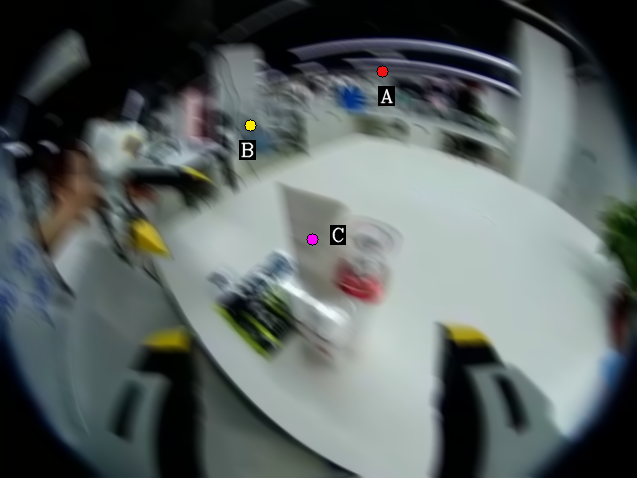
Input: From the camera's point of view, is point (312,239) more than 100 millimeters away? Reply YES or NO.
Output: YES
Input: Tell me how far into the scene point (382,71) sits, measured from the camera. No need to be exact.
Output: 3554 millimeters.
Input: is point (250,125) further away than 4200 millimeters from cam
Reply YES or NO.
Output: NO
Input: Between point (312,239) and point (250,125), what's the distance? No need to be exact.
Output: Roughly 3982 millimeters.
